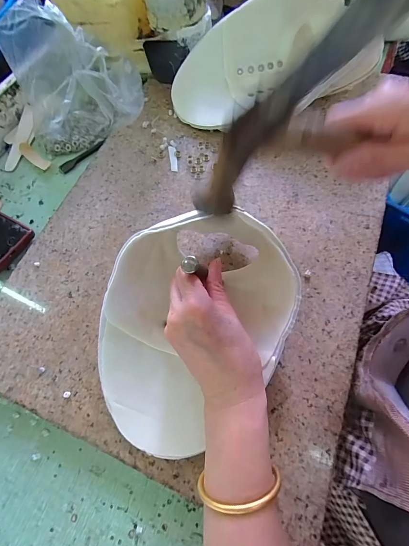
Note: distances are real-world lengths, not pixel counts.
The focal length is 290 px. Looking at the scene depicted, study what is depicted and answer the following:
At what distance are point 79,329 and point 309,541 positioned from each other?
275mm

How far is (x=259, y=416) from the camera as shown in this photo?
21.1 centimetres

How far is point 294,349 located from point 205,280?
0.381 feet

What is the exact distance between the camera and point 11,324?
1.028 ft

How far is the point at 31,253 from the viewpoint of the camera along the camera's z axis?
0.349 meters

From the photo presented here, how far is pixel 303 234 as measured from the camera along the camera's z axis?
0.338 metres

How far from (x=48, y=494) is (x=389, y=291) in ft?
1.519

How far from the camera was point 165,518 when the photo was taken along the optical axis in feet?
0.851

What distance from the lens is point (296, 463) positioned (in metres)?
0.252

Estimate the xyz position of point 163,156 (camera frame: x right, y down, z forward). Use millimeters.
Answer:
(-58, -165, 398)

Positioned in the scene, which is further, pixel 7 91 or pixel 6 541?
pixel 7 91

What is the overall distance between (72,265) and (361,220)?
0.347 metres

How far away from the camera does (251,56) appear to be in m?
0.436

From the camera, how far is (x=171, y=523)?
0.258 meters

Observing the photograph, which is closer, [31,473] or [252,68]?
[31,473]

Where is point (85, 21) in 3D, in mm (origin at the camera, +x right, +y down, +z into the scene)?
(-183, -384, 424)

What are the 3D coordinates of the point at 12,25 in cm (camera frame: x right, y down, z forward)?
(-25.2, -32.4, 36.0)

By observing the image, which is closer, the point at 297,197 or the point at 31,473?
the point at 31,473

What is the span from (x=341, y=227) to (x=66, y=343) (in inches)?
13.20

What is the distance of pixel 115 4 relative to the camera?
0.387m

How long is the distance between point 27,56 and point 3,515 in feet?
1.784
